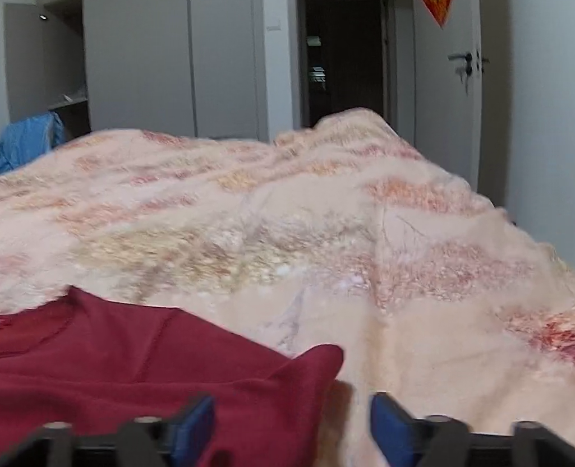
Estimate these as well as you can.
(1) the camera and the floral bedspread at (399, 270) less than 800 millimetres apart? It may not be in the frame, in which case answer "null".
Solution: yes
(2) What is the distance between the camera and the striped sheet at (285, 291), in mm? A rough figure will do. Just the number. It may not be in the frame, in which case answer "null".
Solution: null
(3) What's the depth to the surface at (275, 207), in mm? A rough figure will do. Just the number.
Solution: 520
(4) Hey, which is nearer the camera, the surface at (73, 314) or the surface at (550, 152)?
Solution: surface at (73, 314)
